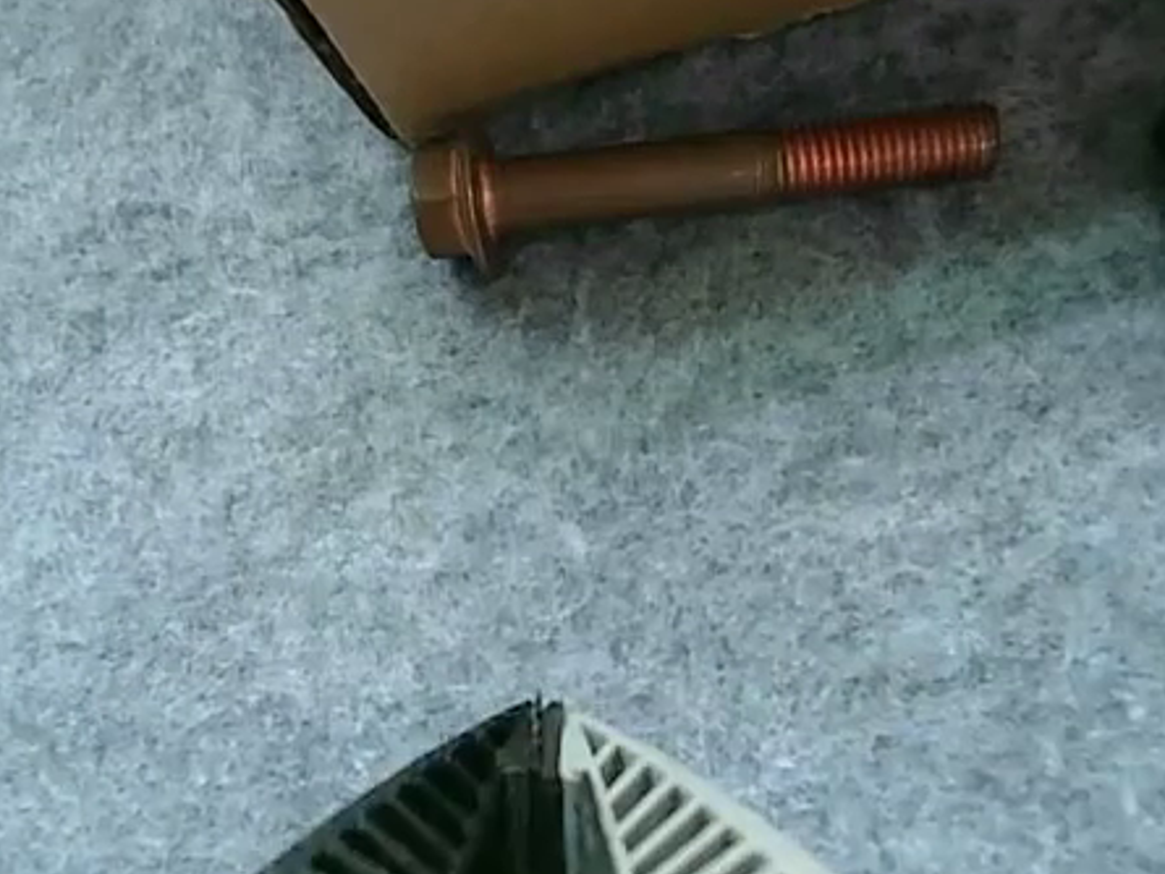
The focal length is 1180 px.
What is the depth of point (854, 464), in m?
0.139
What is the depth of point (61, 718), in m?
0.150
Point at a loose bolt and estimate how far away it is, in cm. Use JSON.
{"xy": [687, 174], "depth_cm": 14.3}
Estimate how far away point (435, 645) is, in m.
0.144
